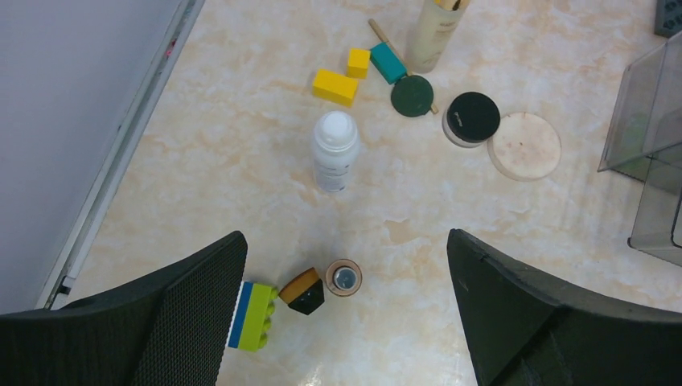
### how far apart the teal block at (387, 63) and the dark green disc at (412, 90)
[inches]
Just about 1.8 inches.

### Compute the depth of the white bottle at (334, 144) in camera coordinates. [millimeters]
Maybe 264 millimeters.

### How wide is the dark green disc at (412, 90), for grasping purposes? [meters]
I'd say 0.051 meters.

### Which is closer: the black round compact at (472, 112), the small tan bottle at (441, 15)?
That's the small tan bottle.

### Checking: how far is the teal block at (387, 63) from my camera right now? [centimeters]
Roughly 43.3 centimeters.

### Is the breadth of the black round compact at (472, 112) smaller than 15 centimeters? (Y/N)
Y

